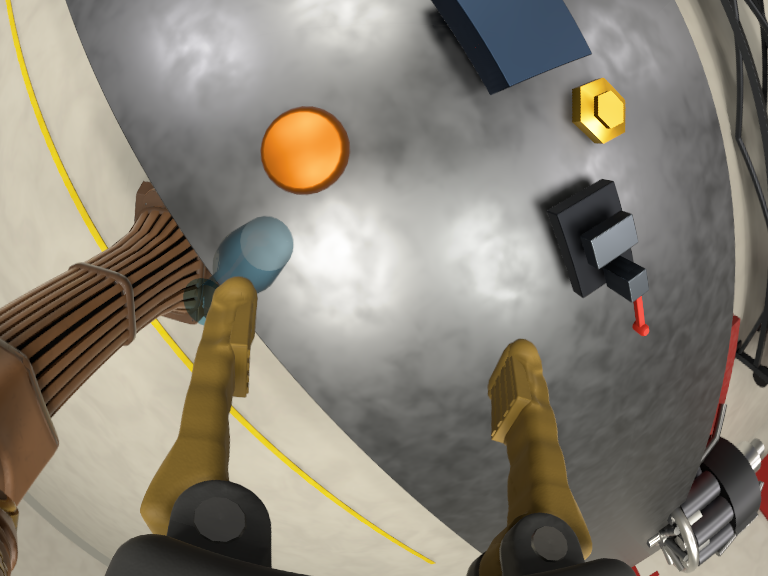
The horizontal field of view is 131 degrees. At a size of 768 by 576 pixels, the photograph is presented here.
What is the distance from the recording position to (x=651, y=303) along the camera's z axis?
0.502 meters

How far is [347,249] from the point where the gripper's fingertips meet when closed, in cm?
31.5

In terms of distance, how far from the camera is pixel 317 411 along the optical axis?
65.85 inches

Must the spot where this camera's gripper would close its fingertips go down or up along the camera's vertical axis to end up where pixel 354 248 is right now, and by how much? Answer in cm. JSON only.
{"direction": "up", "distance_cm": 7.3}

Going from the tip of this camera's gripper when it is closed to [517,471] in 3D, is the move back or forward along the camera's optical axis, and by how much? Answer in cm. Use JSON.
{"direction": "back", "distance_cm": 5.1}

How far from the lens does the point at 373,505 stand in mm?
2046

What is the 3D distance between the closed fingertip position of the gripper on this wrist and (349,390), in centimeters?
41.9

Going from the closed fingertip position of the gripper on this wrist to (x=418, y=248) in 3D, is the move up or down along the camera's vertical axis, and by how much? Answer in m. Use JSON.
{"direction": "up", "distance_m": 0.073}

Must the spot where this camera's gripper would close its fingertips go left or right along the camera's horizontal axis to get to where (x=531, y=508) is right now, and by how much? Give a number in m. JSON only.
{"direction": "right", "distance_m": 0.037}

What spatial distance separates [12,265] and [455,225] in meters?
2.672

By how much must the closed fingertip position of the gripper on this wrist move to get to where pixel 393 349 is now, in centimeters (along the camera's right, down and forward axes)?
(1.5, 7.1, 36.4)

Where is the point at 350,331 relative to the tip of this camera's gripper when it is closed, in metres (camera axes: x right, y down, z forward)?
(-0.047, 0.042, 0.349)

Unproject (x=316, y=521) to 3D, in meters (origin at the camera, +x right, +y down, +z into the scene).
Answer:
(-0.519, 1.796, 2.121)

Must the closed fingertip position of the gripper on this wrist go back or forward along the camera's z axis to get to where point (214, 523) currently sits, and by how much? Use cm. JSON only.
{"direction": "back", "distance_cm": 9.3}

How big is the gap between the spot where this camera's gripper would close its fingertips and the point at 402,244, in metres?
0.316

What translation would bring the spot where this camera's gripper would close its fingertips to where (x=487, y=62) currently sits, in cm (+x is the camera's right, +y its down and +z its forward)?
(11.2, -26.3, 15.9)

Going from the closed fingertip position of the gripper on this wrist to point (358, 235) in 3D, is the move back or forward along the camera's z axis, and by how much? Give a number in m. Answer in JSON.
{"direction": "forward", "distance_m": 0.297}

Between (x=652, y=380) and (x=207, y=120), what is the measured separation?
97.7 centimetres

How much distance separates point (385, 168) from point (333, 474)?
79.34 inches

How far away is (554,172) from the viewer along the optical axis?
41.0 cm
